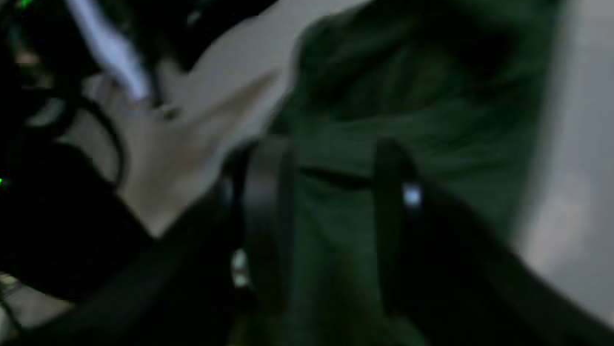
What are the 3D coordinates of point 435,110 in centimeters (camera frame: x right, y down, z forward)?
(7.4, -3.5, 22.9)

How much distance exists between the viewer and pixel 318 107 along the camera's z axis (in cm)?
31.3

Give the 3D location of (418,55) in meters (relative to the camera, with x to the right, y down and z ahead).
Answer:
(0.071, -0.074, 0.255)

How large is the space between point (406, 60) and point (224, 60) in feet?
0.97

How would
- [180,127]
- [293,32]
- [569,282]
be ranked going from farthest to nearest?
[180,127] > [293,32] > [569,282]

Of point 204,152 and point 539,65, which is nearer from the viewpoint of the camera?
point 539,65

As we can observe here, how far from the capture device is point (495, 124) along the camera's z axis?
0.20 metres

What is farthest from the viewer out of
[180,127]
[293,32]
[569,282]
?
[180,127]

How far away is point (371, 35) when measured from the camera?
0.28m

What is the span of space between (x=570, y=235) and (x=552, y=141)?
1.72 inches

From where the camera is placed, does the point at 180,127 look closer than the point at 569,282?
No

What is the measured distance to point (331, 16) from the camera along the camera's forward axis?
339 millimetres

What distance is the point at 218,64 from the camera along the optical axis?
510 millimetres

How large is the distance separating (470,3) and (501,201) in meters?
0.12

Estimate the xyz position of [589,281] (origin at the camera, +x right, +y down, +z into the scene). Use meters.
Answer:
(0.109, 0.042, 0.148)

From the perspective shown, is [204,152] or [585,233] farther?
[204,152]

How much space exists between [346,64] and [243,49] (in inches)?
8.24

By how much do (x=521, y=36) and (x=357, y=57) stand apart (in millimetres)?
114

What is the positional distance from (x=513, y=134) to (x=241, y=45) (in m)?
0.36

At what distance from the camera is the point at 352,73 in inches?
11.64

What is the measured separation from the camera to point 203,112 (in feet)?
1.64

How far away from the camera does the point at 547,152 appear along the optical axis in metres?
0.18

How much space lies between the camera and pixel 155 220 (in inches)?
20.13
